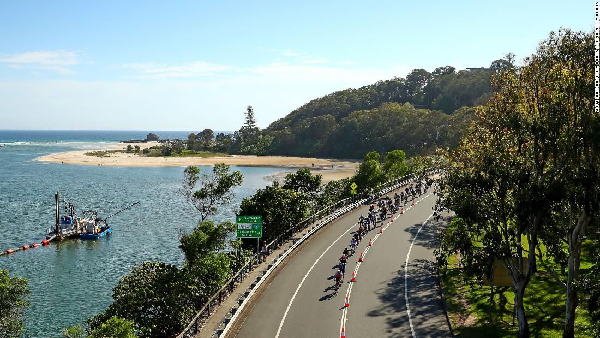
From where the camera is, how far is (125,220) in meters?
58.4

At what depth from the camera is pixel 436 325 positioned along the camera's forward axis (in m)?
21.0

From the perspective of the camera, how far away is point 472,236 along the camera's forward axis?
21.1 metres

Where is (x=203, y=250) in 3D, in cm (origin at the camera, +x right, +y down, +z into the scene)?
(-550, 465, 2617)

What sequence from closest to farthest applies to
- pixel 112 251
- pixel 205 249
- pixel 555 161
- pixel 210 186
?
pixel 555 161 < pixel 205 249 < pixel 210 186 < pixel 112 251

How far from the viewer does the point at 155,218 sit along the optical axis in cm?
5791

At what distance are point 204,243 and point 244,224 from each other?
2.93 meters

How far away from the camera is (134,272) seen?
24.7 m

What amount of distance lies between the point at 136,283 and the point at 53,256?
2487cm

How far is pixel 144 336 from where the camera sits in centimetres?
2112

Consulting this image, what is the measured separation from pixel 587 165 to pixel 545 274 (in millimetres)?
12677

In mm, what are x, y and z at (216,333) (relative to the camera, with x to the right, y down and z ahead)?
(-3528, 6964, 19422)

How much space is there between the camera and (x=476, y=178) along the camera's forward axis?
751 inches

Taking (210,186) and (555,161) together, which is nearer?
(555,161)

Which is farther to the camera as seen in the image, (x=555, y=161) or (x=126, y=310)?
(x=126, y=310)

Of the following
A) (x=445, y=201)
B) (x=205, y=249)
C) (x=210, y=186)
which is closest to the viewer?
(x=445, y=201)

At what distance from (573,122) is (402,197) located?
1342 inches

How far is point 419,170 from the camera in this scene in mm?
67688

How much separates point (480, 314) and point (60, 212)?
58301 millimetres

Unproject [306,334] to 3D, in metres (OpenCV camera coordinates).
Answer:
(0.27, 7.12, 19.72)

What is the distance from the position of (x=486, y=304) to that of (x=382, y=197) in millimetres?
29912

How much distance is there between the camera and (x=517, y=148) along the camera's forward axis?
19.9m

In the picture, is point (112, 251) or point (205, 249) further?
point (112, 251)
